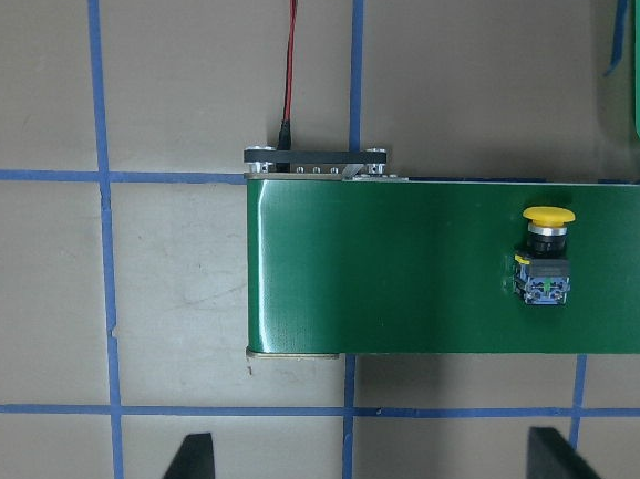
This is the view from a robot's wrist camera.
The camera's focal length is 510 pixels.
Question: What move do the gripper fingers need, in their own frame, to reach the yellow button at x=543, y=216?
Answer: Right by 16 centimetres / up by 6 centimetres / forward by 27 centimetres

